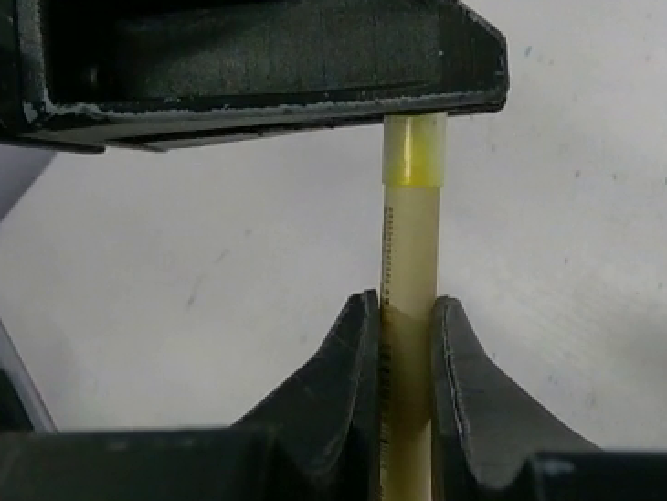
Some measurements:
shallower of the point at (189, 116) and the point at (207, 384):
point at (189, 116)
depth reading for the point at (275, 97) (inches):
4.9
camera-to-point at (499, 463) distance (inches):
2.8
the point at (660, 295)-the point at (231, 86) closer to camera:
point at (231, 86)
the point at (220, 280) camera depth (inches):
17.7
